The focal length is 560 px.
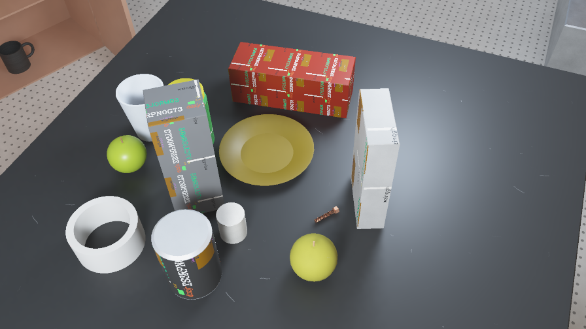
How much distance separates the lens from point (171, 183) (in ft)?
2.481

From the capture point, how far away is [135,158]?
84.6cm

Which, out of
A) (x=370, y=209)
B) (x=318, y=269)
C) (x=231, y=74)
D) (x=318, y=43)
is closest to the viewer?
(x=318, y=269)

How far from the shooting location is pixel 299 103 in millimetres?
942

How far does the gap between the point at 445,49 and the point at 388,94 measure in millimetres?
403

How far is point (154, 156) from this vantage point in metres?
0.899

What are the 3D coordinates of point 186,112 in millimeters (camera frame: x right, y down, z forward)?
(-130, -64, 681)

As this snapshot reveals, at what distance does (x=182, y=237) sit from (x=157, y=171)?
238 mm

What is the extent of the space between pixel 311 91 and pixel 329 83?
0.123 feet

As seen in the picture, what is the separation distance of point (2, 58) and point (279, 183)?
1492 millimetres

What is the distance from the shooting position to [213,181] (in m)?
0.776

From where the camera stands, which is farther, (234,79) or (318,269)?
(234,79)

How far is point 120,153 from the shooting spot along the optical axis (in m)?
0.838

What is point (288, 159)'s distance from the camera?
2.901 feet

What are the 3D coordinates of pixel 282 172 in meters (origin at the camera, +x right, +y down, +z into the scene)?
(-0.017, 0.012, 0.862)

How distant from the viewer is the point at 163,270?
697 millimetres

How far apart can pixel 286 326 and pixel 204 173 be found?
23.1cm

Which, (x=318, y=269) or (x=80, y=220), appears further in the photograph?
(x=80, y=220)

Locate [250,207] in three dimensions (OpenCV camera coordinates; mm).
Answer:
(-64, 64, 832)

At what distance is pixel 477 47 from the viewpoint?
6.554 feet

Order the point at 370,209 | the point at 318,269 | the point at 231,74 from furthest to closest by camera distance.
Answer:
the point at 231,74, the point at 370,209, the point at 318,269

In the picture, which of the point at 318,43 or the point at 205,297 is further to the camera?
the point at 318,43

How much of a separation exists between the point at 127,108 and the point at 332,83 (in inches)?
12.70
